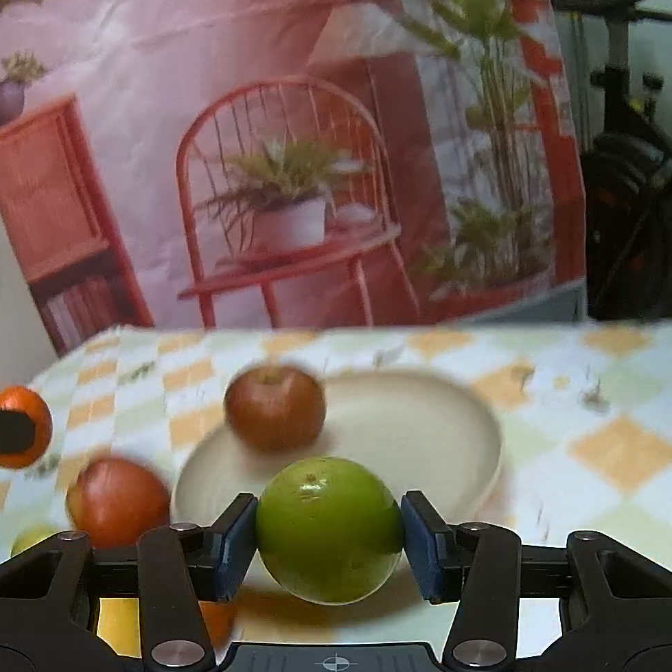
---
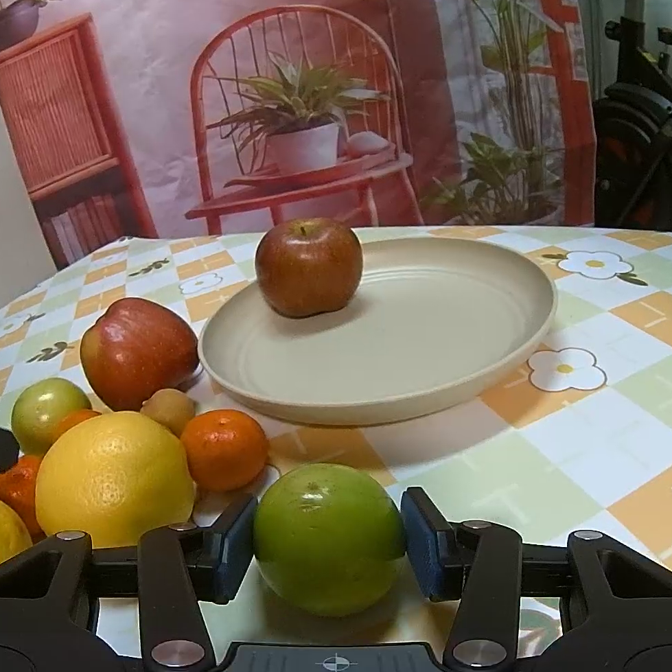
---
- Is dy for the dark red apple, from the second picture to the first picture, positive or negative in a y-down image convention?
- Positive
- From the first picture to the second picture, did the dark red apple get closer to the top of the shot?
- Yes
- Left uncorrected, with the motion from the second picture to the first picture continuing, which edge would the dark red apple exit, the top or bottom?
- Bottom
